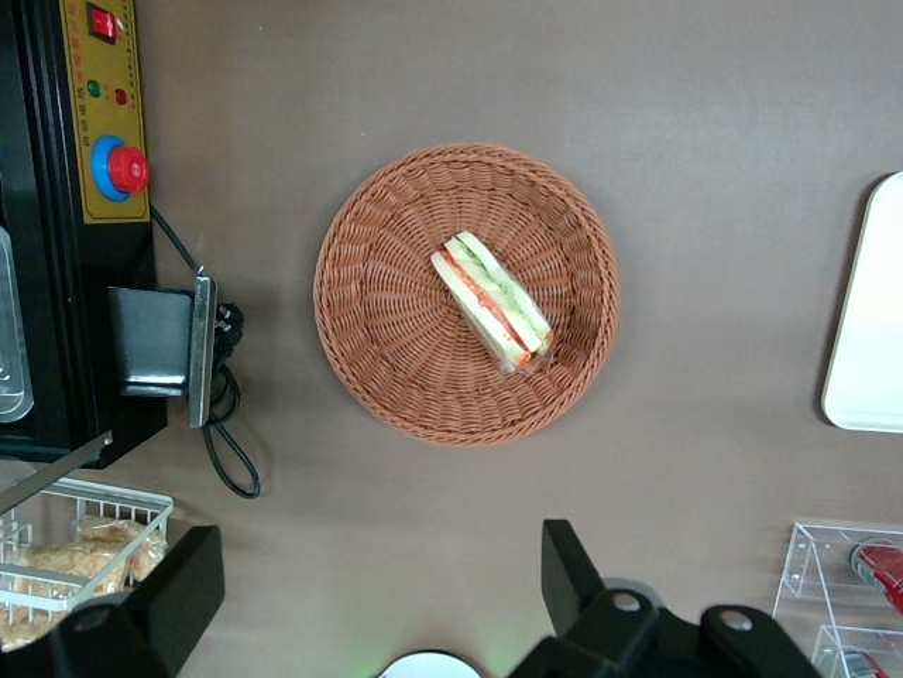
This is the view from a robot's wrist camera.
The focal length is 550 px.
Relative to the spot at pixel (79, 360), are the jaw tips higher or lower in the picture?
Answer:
Lower
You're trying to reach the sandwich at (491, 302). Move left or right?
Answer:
Right
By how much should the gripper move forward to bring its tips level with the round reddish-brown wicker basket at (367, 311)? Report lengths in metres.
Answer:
About 0.421 metres
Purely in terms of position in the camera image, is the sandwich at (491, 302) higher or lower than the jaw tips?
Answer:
Higher
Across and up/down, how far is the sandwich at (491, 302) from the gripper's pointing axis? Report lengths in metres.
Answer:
Right: 0.046 metres, up: 0.037 metres
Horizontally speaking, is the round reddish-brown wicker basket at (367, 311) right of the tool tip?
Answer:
No
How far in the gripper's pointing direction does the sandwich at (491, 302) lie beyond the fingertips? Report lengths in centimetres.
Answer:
About 32.5 centimetres
